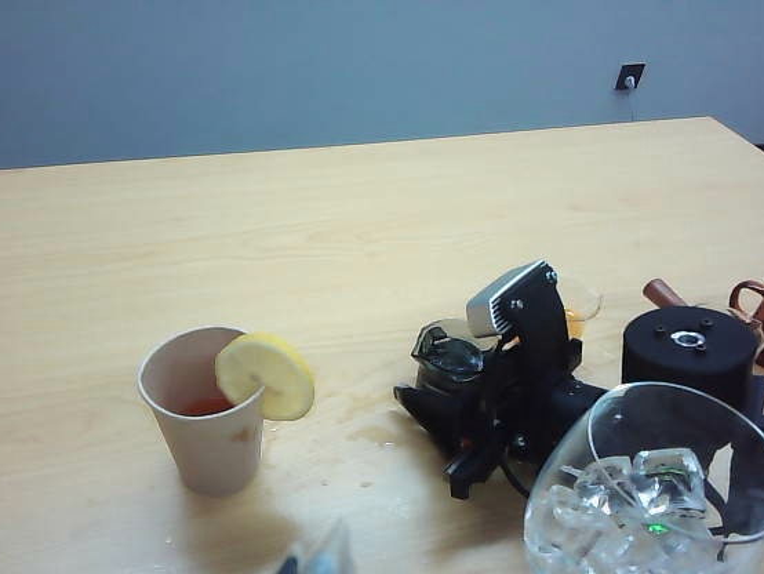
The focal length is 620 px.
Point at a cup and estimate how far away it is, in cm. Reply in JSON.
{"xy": [213, 435], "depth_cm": 35.4}
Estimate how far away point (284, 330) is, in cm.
53.1
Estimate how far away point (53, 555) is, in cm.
37.4
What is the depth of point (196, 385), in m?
0.404
